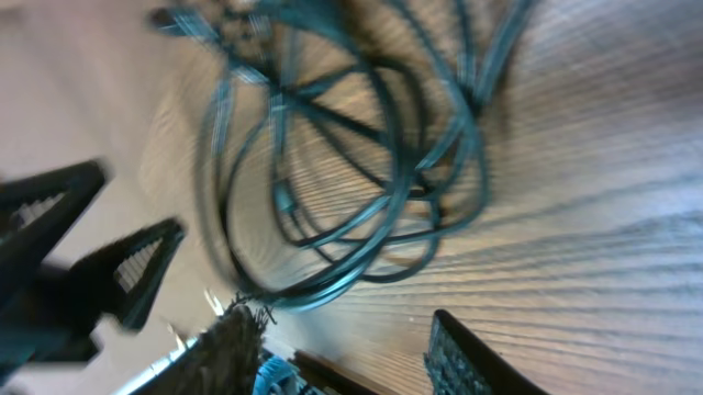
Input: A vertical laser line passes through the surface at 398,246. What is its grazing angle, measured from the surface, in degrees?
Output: 90
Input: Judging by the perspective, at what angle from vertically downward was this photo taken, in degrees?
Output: 57
